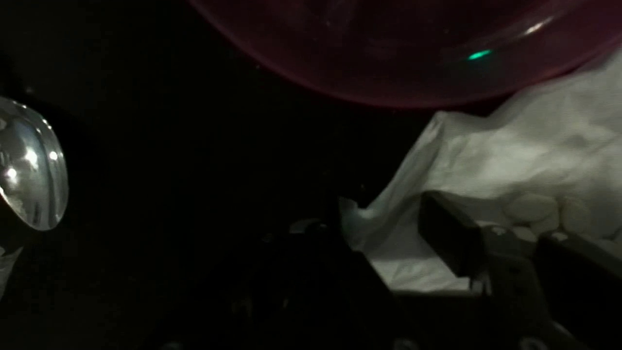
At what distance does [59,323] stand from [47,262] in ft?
0.187

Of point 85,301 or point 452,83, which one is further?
point 85,301

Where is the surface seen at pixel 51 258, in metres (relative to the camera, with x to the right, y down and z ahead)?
(-0.147, 0.046, 0.199)

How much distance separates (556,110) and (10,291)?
0.299 m

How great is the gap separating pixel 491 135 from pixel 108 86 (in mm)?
154

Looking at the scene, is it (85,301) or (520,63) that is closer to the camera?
(520,63)

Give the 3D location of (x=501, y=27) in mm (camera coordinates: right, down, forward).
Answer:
(65, -51, 123)

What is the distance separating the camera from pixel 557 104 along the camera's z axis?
0.424 feet

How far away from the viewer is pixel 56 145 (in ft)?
0.491

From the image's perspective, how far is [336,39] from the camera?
12.8cm

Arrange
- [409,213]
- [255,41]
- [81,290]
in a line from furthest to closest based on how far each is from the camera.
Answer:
[81,290], [409,213], [255,41]

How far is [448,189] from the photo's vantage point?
15.0 cm

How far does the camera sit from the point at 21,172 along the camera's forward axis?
0.152 m

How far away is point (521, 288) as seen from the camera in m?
0.089

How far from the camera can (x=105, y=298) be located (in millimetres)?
215

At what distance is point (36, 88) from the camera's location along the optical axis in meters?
0.148

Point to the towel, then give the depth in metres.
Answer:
(514, 156), 0.140 metres

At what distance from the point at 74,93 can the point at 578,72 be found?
0.191 metres
